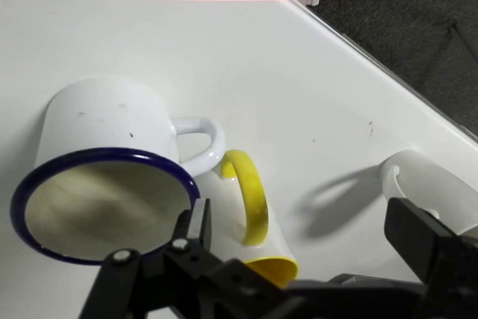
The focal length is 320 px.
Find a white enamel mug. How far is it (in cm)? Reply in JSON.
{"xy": [109, 119], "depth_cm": 16.4}
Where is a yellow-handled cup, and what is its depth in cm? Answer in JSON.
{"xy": [227, 221], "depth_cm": 23.1}
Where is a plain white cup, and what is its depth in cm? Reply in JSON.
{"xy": [445, 190], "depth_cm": 28.8}
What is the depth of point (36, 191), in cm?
14.7
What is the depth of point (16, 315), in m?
0.358
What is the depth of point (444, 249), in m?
0.109
